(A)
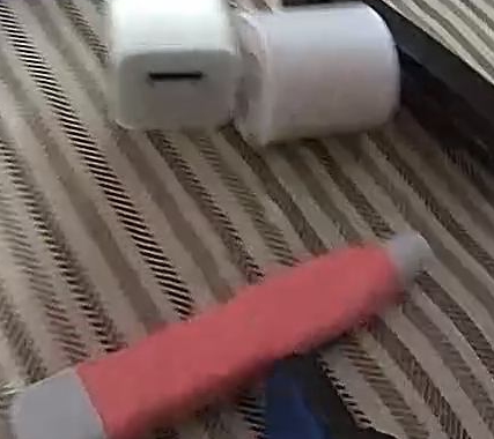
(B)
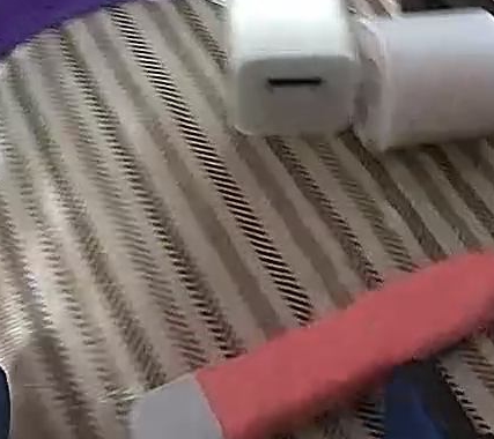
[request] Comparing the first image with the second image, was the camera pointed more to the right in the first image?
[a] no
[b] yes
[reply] [b] yes
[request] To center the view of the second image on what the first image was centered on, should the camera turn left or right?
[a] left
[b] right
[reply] [b] right
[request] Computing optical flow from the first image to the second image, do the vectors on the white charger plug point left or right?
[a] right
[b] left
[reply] [a] right
